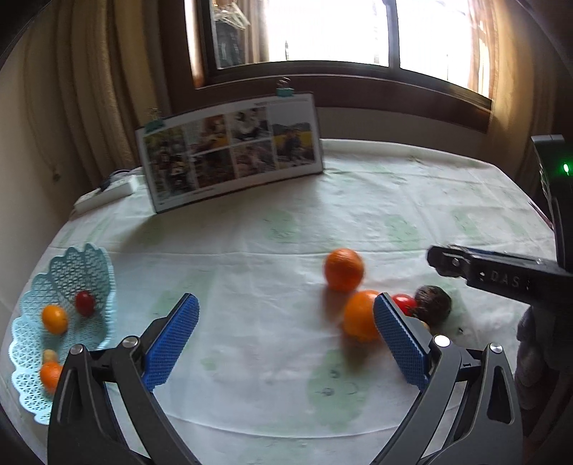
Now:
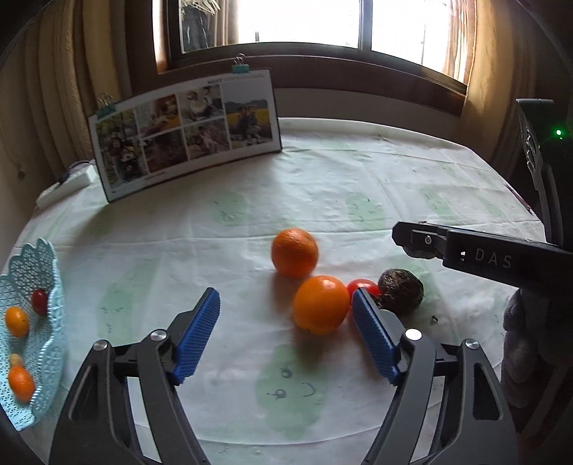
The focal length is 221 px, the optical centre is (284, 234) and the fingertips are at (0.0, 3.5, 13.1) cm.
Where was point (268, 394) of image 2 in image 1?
[317, 392]
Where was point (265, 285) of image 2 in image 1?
[316, 298]
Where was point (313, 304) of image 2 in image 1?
[361, 314]
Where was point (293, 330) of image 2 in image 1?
[342, 337]
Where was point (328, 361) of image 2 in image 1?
[370, 363]
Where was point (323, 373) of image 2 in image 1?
[366, 375]
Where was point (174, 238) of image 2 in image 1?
[229, 252]
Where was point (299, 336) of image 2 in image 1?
[347, 342]
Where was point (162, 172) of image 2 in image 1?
[211, 188]
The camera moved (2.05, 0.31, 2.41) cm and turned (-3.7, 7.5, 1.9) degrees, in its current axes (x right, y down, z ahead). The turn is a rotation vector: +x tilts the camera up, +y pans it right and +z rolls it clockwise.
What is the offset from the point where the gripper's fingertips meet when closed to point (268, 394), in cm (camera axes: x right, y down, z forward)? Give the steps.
Match in image 1: (317, 392)
Lens distortion: too large to triangulate
Depth ≈ 11.2 cm
Right of the camera ≈ -1.0 cm
Down from the camera ≈ 10.1 cm
Offset = (right, down, depth) − fingertips = (-1.0, 10.1, 11.2) − (0.0, 3.5, 13.1) = (-1.0, 6.6, -1.9) cm
Is that point where the fingertips would close? no
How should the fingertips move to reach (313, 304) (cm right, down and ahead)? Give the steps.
Match in image 1: (361, 314)
Lens distortion: too large to triangulate
Depth ≈ 12.9 cm
Right of the camera ≈ 1.8 cm
Down from the camera ≈ 4.2 cm
Offset = (right, down, depth) − fingertips = (1.8, 4.2, 12.9) − (0.0, 3.5, 13.1) = (1.8, 0.7, -0.2) cm
Is that point where the fingertips would close? yes
